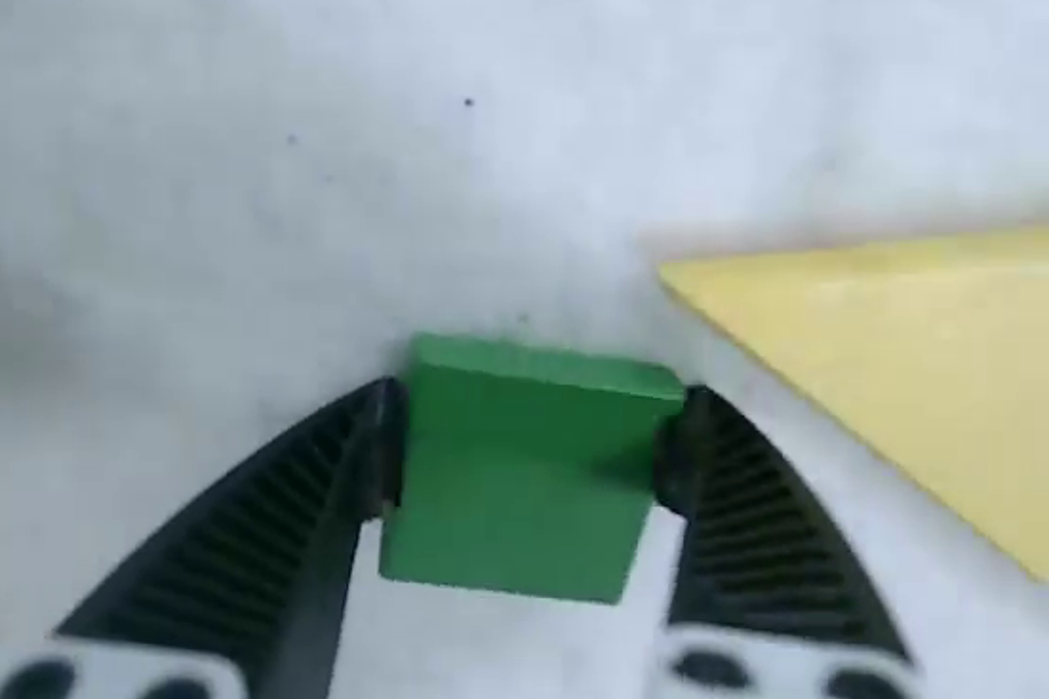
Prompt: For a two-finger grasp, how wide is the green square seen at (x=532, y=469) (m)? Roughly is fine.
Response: Approximately 0.03 m.

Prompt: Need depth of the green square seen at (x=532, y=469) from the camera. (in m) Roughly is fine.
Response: Approximately 0.11 m.

